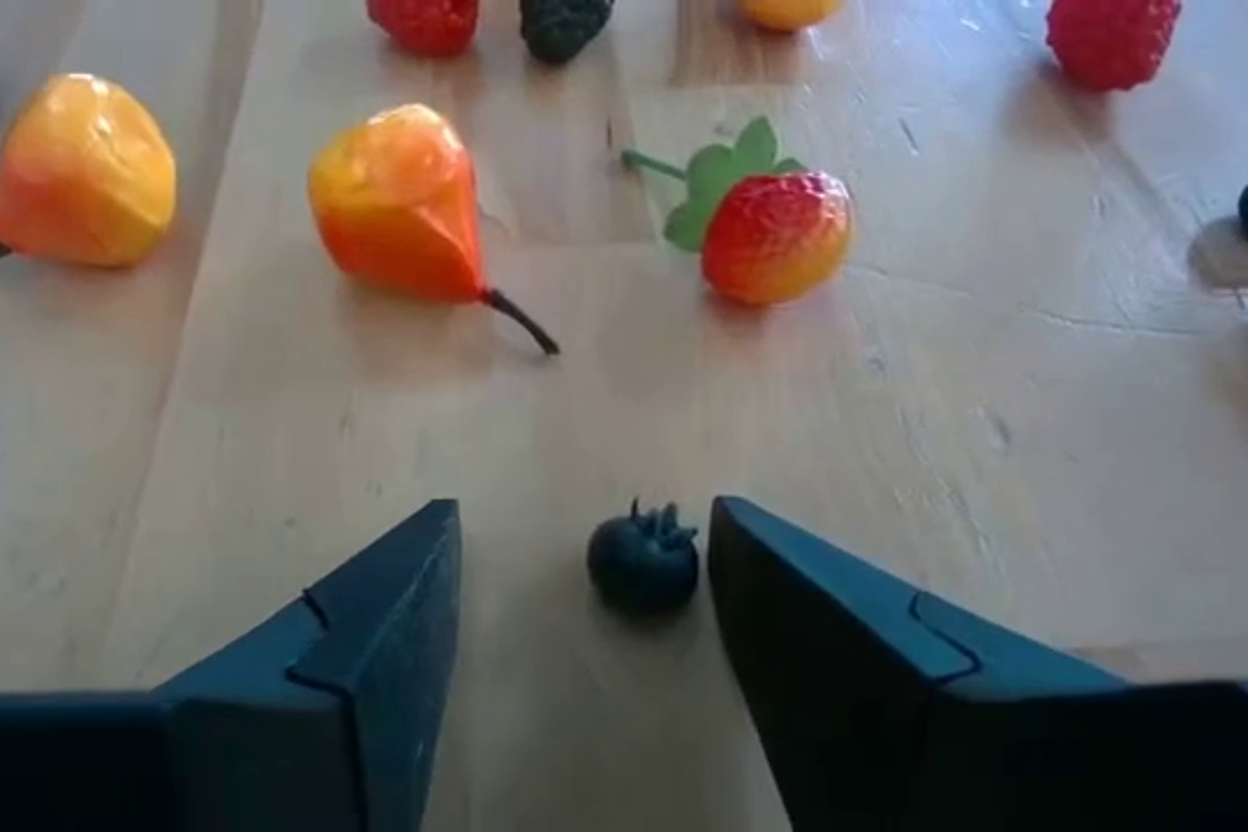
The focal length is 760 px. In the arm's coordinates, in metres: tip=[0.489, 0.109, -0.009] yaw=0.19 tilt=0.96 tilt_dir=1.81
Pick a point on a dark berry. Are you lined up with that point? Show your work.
Dark berry: at (643, 553)
Spot straight below the gripper: (600, 539)
Gap right in the image ≈ 0.005 m
Gap up in the image ≈ -0.004 m
Image right, in the arm's axes = (cos(yaw), sin(yaw)) = (cos(0.19), sin(0.19)) = (0.982, 0.189)
Image up, in the arm's axes = (-sin(yaw), cos(yaw)) = (-0.189, 0.982)
Move = gap right × image right + gap up × image up = 0.005 × (0.982, 0.189) + (-0.004) × (-0.189, 0.982) = (0.006, -0.003) m
Goal = tip + move = (0.489, 0.109) + (0.006, -0.003) = (0.495, 0.106) m
Distance to move = √(0.006² + (-0.003)²) = 0.007 m
Lined up (within 0.02 m)? 0.007 < 0.02, so yes
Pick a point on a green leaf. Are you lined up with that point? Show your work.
Green leaf: at (756, 146)
Spot straight below the gripper: (600, 539)
Gap right in the image ≈ 0.030 m
Gap up in the image ≈ 0.067 m
Image right, in the arm's axes = (cos(yaw), sin(yaw)) = (cos(0.19), sin(0.19)) = (0.982, 0.189)
Image up, in the arm's axes = (-sin(yaw), cos(yaw)) = (-0.189, 0.982)
Move = gap right × image right + gap up × image up = 0.030 × (0.982, 0.189) + 0.067 × (-0.189, 0.982) = (0.017, 0.071) m
Goal = tip + move = (0.489, 0.109) + (0.017, 0.071) = (0.506, 0.180) m
Distance to move = √(0.017² + 0.071²) = 0.073 m
Lined up (within 0.02 m)? 0.073 ≥ 0.02, so no
